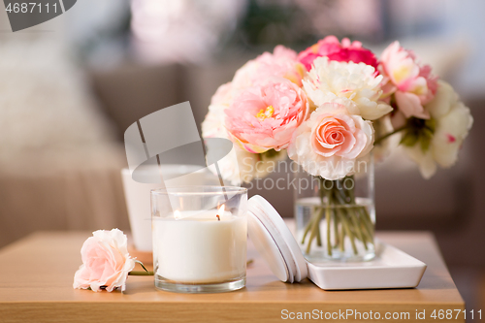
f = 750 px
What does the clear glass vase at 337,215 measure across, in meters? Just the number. 0.086
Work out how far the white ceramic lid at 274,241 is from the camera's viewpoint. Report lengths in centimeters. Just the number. 70.3
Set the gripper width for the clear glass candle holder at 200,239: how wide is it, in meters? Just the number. 0.095
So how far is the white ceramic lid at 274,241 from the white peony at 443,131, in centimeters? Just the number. 23.8
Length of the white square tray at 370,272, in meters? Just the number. 0.108
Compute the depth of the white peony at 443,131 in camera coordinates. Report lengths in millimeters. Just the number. 808
